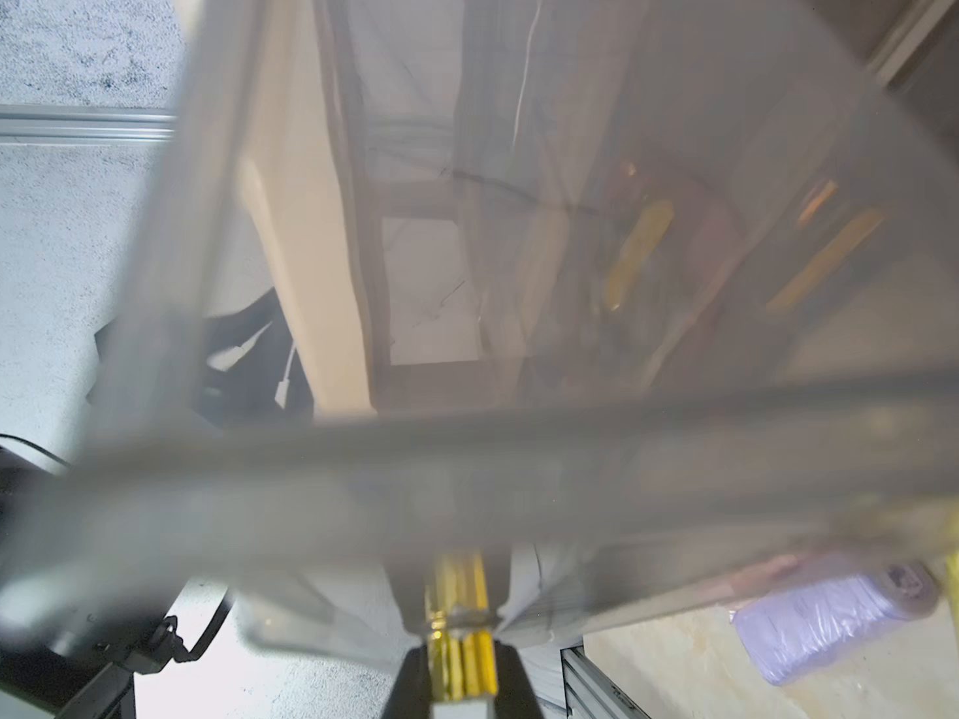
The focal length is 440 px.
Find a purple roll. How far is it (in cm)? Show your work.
Position in the image: (807, 624)
Endpoints: (747, 651), (929, 573)
Size in pixels = sqrt((929 - 747)^2 + (651 - 573)^2) = 198 px
Real size ≈ 9.2 cm
Depth = focal length * real size / size in pixels = 440 * 9.2 / 198 = 20.4 cm
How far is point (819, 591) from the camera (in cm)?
20.1
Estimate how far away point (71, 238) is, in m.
0.597
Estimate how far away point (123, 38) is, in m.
0.494
